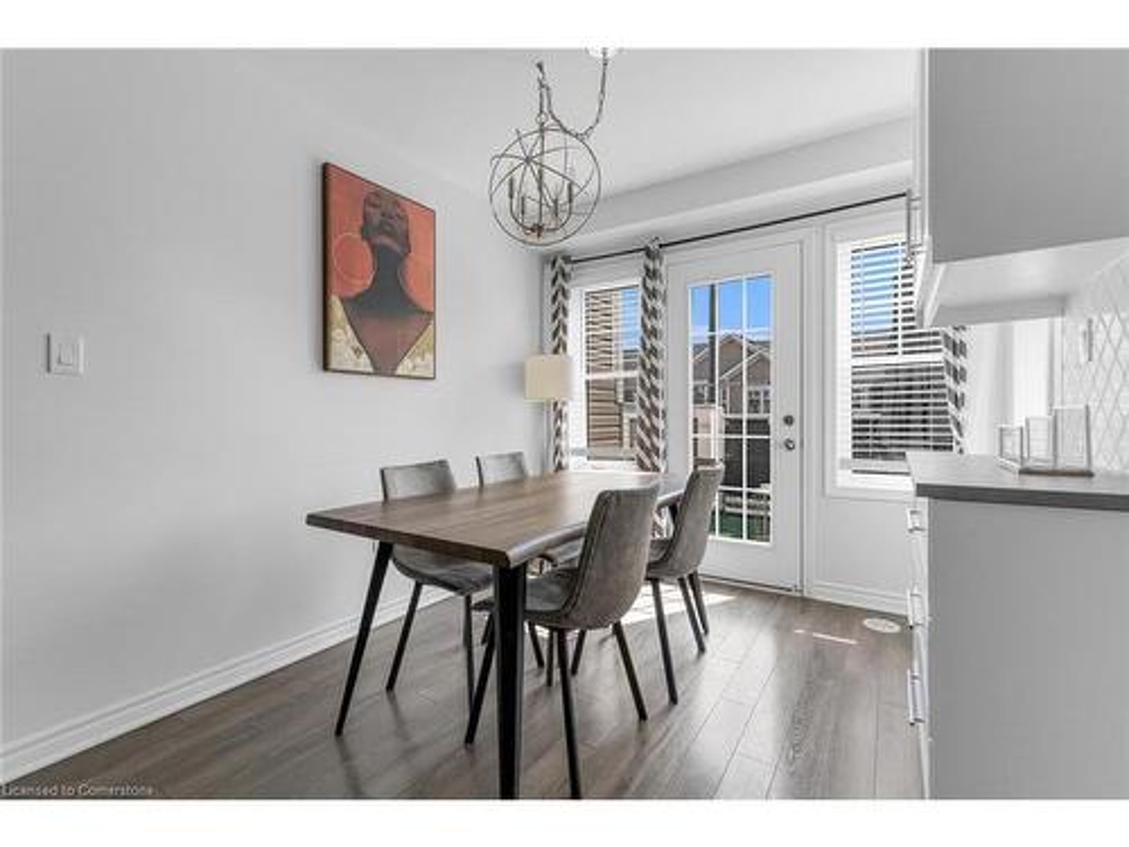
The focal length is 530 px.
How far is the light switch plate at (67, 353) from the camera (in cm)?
170.8
